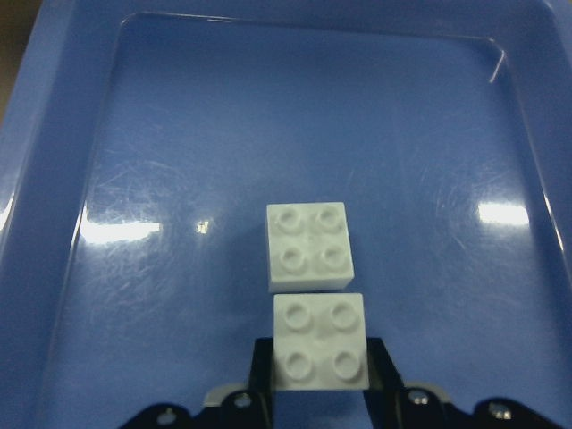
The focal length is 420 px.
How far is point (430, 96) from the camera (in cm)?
22.3
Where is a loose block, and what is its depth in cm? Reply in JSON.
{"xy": [309, 245], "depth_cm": 16.1}
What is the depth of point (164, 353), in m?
0.160
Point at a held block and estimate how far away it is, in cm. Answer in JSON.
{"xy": [320, 344], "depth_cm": 14.2}
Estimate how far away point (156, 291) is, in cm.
16.9
